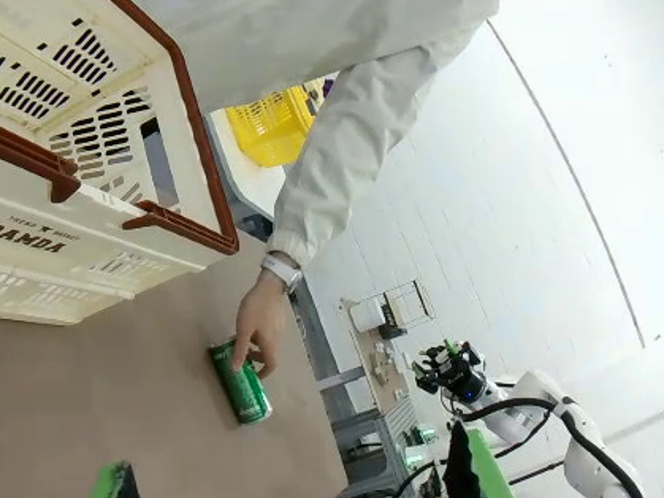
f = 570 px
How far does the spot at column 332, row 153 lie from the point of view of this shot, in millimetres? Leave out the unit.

867

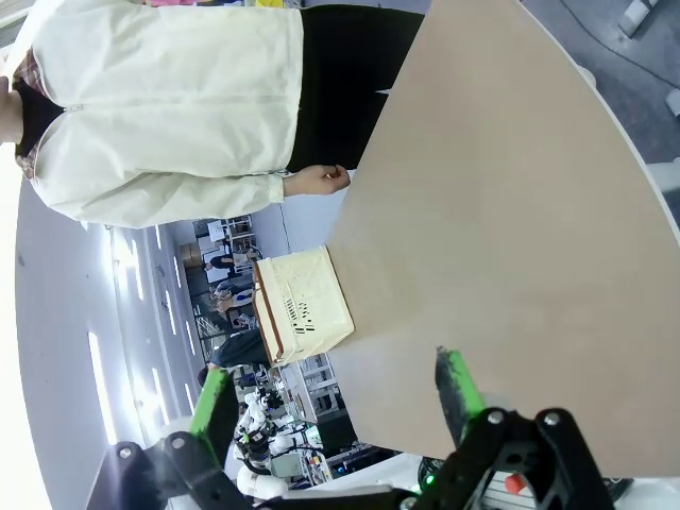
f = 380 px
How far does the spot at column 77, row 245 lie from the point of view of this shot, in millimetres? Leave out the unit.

3164

